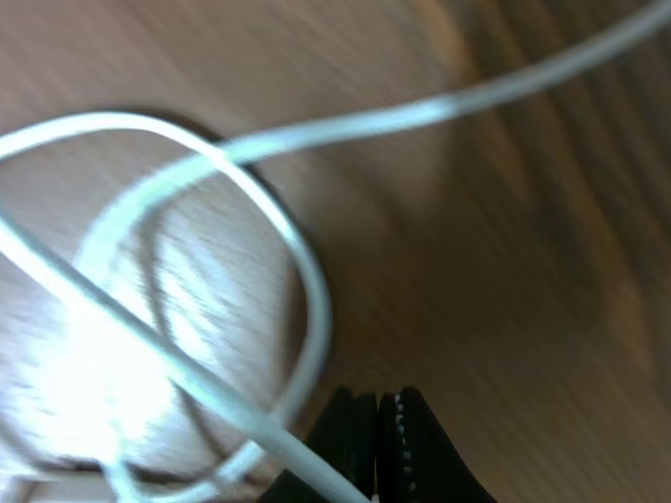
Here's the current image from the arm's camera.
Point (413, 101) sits 4.2 in from the camera.
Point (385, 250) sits 4.4 in from the camera.
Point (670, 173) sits 4.3 in from the camera.
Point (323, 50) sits 4.1 in from the camera.
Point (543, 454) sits 4.8 in from the camera.
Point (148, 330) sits 4.4 in from the camera.
